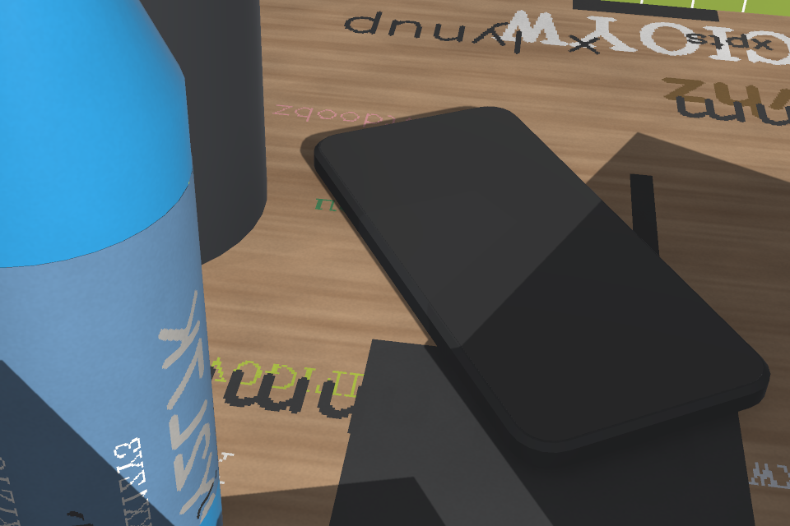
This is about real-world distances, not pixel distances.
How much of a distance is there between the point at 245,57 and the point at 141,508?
0.136m

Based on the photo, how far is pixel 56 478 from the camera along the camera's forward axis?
196 millimetres

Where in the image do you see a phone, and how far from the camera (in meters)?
[536,287], 0.302 meters

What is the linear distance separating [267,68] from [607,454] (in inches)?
8.32

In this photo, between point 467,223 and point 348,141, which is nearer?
point 467,223

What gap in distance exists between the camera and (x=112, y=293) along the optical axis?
178mm

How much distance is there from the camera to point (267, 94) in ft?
1.308

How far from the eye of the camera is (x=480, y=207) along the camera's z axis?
33.1 cm

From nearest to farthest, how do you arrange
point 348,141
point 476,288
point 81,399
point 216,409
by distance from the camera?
point 81,399, point 216,409, point 476,288, point 348,141

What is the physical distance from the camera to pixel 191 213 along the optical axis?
0.627 ft

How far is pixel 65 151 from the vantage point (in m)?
0.162

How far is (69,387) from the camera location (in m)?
0.184

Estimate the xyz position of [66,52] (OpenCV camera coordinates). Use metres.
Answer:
(-0.046, -0.030, 0.160)

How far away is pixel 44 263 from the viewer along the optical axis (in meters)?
0.169

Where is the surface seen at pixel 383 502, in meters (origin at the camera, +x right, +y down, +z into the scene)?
(-0.002, 0.053, 0.252)

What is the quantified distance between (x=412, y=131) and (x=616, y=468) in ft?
0.472

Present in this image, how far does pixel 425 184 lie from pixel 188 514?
14.8cm

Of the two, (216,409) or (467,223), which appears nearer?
(216,409)
